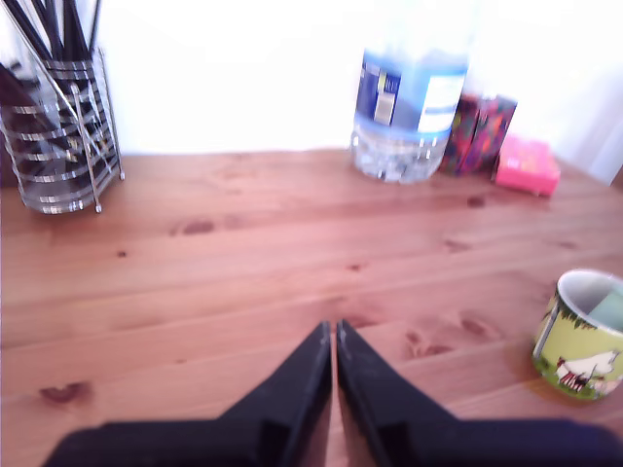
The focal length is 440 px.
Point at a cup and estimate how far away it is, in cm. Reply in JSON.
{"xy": [580, 336], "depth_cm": 34.8}
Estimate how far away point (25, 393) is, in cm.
32.3
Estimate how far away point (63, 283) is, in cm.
42.3
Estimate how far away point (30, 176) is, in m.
0.467
